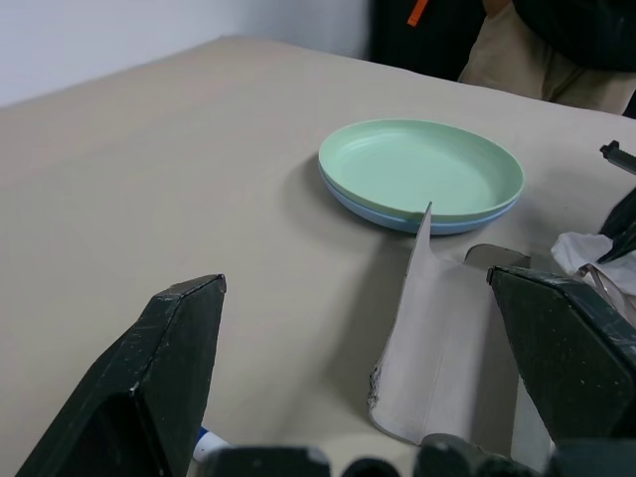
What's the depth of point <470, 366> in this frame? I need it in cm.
22.9cm, roughly.

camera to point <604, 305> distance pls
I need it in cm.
Roughly 7.2cm.

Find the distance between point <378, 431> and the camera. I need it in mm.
The depth is 203mm.

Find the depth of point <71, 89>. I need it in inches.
Looks like 21.7in.

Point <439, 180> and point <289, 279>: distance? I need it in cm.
roughly 19.0cm

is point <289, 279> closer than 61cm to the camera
yes

